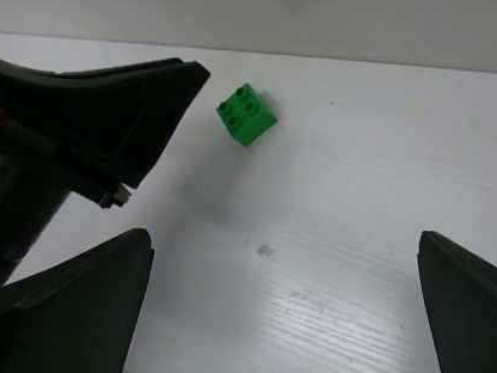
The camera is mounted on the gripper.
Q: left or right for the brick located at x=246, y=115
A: left
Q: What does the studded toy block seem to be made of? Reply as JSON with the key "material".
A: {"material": "plastic"}
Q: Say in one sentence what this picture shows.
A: A green toy building brick sits on a scuffed pale surface, with dark gripper parts showing at the edges of the view.
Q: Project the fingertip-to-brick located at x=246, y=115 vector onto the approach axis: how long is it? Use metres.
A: 0.171 m
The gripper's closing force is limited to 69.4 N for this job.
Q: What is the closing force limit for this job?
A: The closing force limit is 69.4 N.
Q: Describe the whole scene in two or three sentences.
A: A pale, slightly shiny flat surface fills most of the view, with scuffs and specks towards the bottom. A small green toy brick with round studs rests on it near the top. Dark parts, probably belonging to the gripper, come in from the left and from the lower corners.
